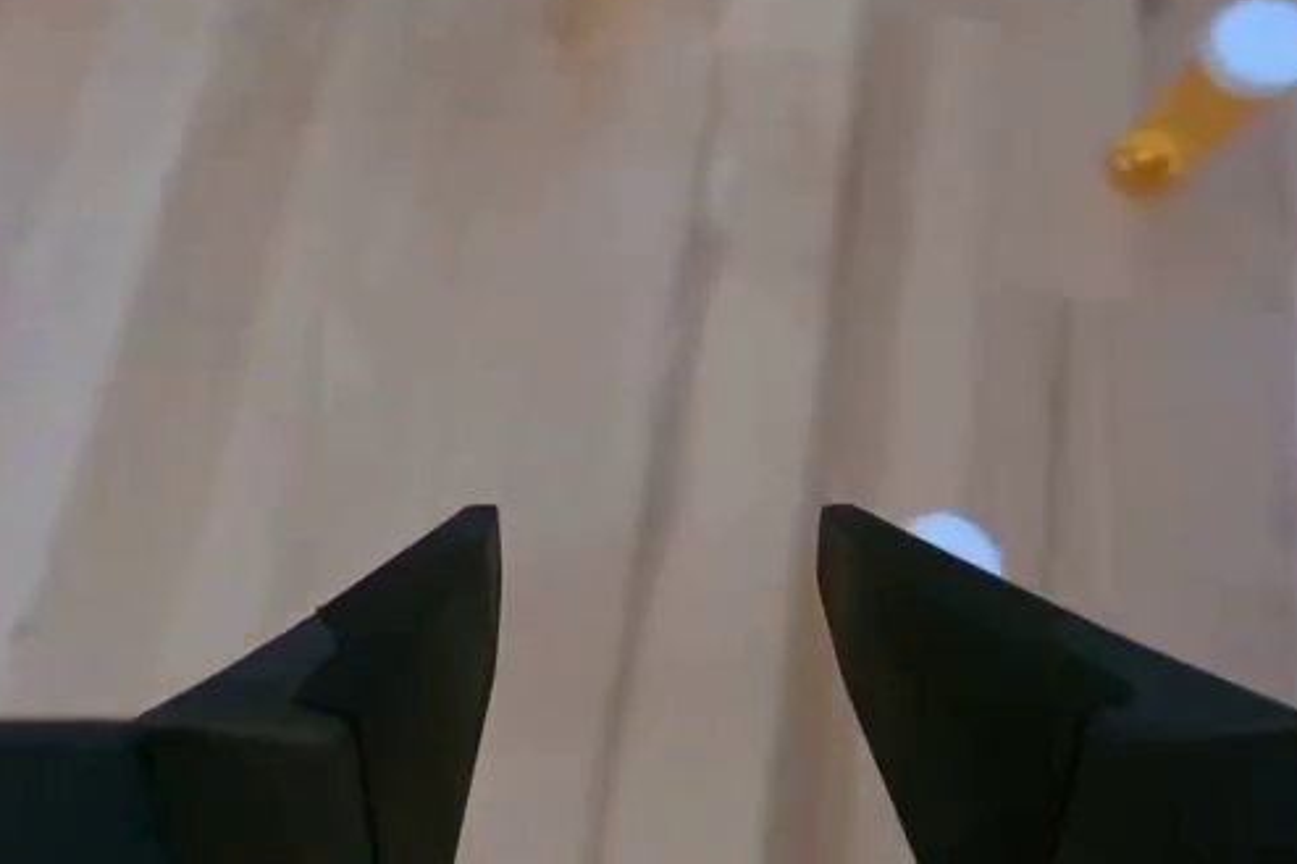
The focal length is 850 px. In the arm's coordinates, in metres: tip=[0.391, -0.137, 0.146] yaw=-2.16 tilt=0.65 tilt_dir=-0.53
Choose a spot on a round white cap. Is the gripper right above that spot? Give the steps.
Round white cap: at (1266, 38)
Where the gripper would land: (647, 611)
Error right in the image ≈ 0.160 m
Error up in the image ≈ 0.138 m
Image right, in the arm's axes = (cos(yaw), sin(yaw)) = (cos(-2.16), sin(-2.16)) = (-0.556, -0.831)
Image up, in the arm's axes = (-sin(yaw), cos(yaw)) = (0.831, -0.556)
Move = error right × image right + error up × image up = 0.160 × (-0.556, -0.831) + 0.138 × (0.831, -0.556) = (0.026, -0.210) m
New position = tip + move = (0.391, -0.137) + (0.026, -0.210) = (0.417, -0.347) m
Length of the move = √(0.026² + (-0.210)²) = 0.212 m
Lined up (within 0.02 m)? 0.212 ≥ 0.02, so no
